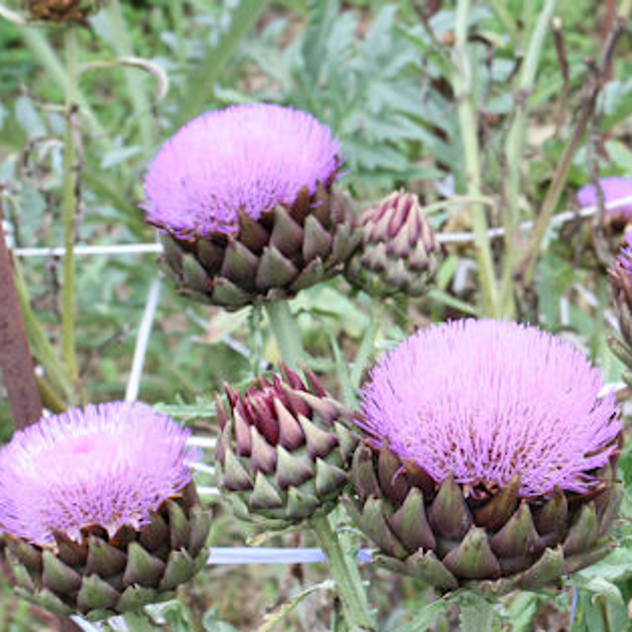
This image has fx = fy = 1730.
the artichoke bud at column 478, row 526 measured length: 4.1 inches
closer one (the stem with ridges at column 67, row 206, the artichoke bud at column 478, row 526): the artichoke bud
